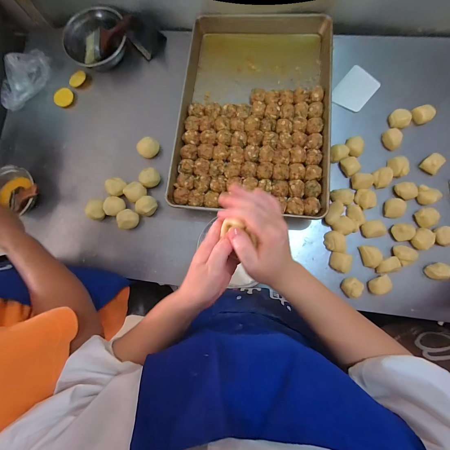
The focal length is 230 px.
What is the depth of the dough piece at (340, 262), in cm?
57.4
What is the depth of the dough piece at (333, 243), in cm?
58.7
